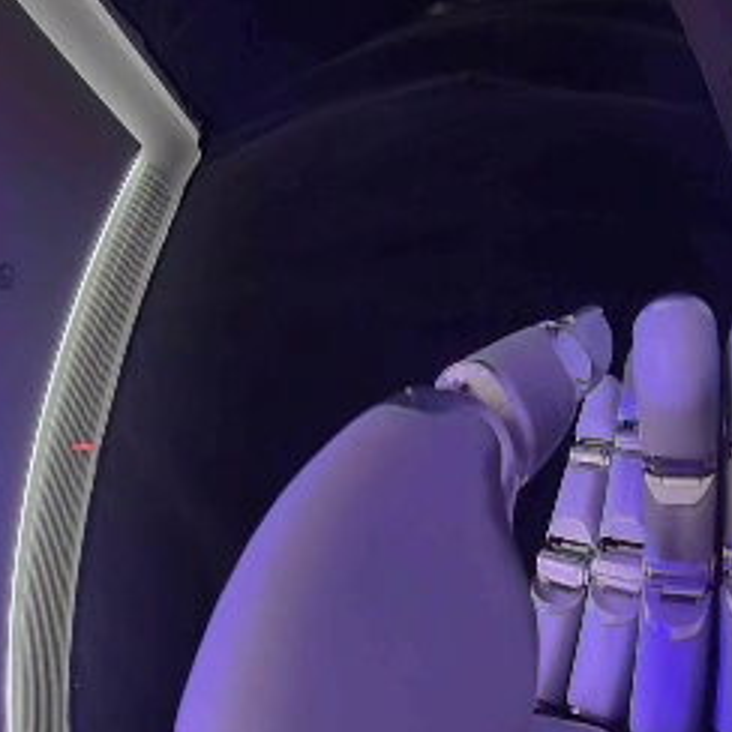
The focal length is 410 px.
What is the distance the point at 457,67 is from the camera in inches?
36.82

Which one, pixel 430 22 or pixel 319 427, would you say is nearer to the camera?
pixel 319 427

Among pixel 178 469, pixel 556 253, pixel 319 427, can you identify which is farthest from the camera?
pixel 178 469

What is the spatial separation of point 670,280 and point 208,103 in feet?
5.81

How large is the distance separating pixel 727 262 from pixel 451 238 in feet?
1.53

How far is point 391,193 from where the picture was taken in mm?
858

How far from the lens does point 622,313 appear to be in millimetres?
509

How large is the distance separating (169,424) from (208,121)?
3.802 feet

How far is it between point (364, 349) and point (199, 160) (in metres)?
1.33

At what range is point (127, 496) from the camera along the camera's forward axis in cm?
107.6

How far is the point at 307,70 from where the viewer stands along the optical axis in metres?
1.38

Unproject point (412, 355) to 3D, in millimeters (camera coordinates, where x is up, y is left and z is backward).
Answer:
(15, -76, -676)

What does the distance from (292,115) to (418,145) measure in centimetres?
59.8

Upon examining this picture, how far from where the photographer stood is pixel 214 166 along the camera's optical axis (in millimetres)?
1503

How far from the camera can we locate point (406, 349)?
687 millimetres

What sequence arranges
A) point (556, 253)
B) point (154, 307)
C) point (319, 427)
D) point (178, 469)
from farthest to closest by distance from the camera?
point (154, 307)
point (178, 469)
point (319, 427)
point (556, 253)

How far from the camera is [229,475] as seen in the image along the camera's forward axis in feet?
2.77

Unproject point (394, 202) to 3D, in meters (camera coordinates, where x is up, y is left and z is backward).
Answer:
(0.273, -0.049, -0.843)

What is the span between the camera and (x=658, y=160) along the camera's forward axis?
0.57 meters

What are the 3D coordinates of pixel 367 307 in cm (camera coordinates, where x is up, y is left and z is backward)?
(8.7, -0.1, -77.2)

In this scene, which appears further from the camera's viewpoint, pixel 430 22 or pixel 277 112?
pixel 277 112

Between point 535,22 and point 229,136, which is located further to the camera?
point 229,136

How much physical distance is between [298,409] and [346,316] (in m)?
0.17
